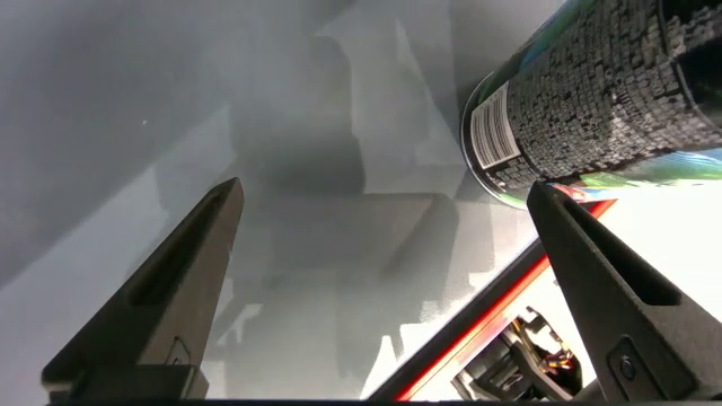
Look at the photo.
0.09 m — is the point at (226,108) closer than that to the camera? Answer yes or no. -> no
The point at (270,125) is how far from the camera (metres)? No need to be exact. -> About 0.16 m from the camera.
Could you figure out which of the point at (100,148) and the point at (595,53) is farther away? -> That would be the point at (100,148).
Does the point at (310,342) sit beyond the 0.09 m mark from the camera? Answer yes or no. -> yes
which is deeper the point at (586,232) or the point at (230,298) -> The point at (230,298) is farther.
Measure the straight-line distance from the point at (270,125) to the point at (226,108). Report lengths in metres. No need to be exact. -> The distance is about 0.02 m.
I need the actual distance from the point at (310,342) to the point at (230,298), not the on-screen one. Report lengths in metres. No need to be exact. -> Around 0.04 m, point to point.
